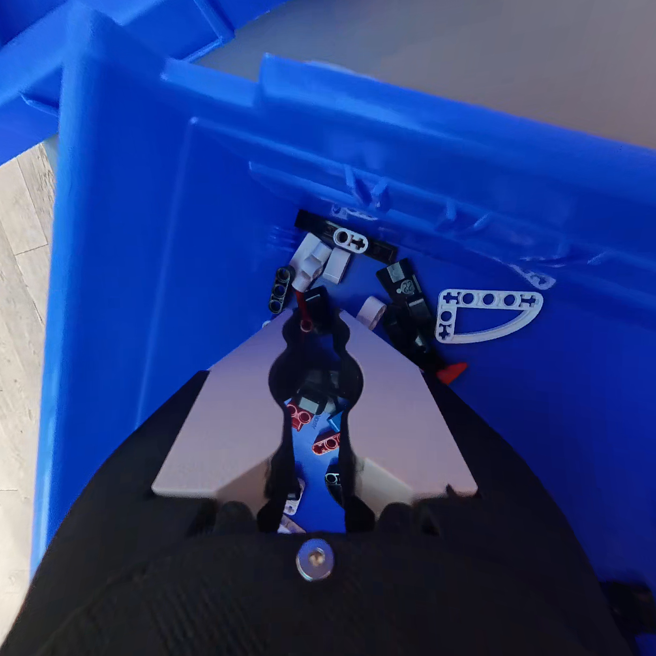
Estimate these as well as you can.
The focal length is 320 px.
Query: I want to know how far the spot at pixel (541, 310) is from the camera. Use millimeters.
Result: 136 millimeters
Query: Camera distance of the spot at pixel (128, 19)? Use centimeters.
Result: 10.2 centimeters
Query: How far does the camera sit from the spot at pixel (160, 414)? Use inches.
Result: 3.1 inches
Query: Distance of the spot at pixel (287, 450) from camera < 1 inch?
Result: no
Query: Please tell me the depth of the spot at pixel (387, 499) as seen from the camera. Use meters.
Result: 0.066 meters
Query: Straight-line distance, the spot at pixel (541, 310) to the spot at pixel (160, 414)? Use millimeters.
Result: 146 millimeters
